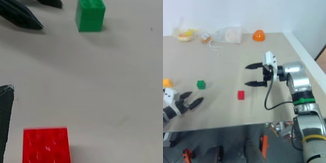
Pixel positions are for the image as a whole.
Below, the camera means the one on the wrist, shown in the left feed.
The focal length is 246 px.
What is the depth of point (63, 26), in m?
0.330
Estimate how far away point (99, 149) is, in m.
0.201
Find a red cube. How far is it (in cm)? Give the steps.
Position in the image: (46, 158)
Endpoints: (22, 160), (70, 159)
Size in pixels = √((70 − 22)² + (160 − 159)²) = 48 px
Real size ≈ 3.1 cm
Depth = focal length × real size / size in pixels = 246 × 3.1 / 48 = 15.9 cm
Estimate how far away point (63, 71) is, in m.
0.264
